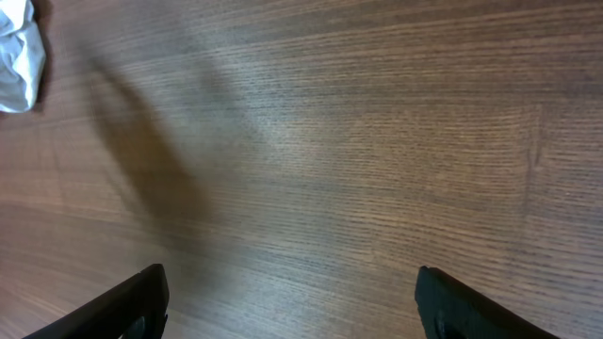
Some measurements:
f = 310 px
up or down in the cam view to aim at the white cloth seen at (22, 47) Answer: up
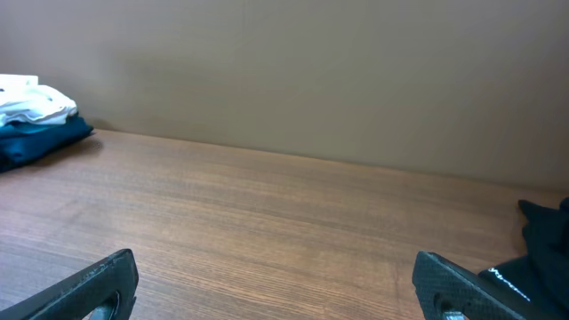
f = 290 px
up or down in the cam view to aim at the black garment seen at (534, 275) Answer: down
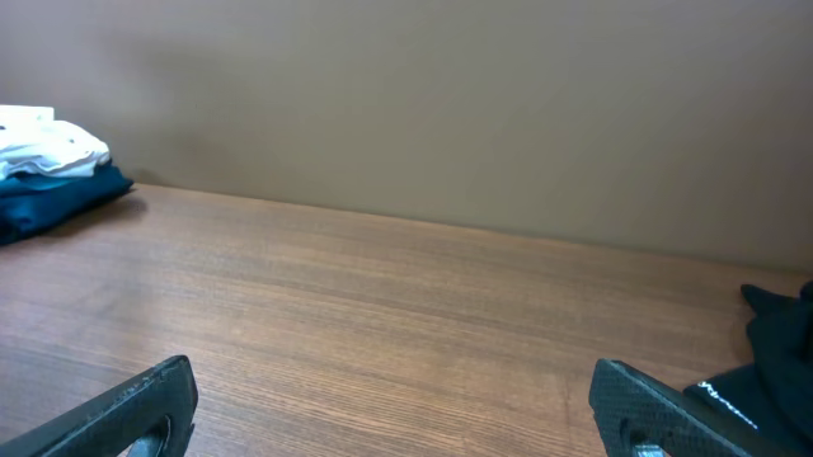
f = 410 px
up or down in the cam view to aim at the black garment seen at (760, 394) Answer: down
